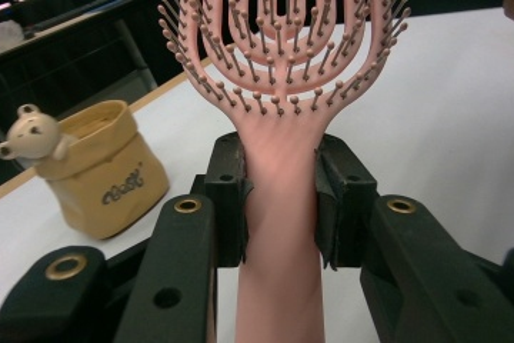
How long is the tan pouch physically? In millimetres, please.
98
Jaw opening for the tan pouch? In millimetres, please.
70
What distance is the tan pouch from the camera at? In millimetres, please.
216
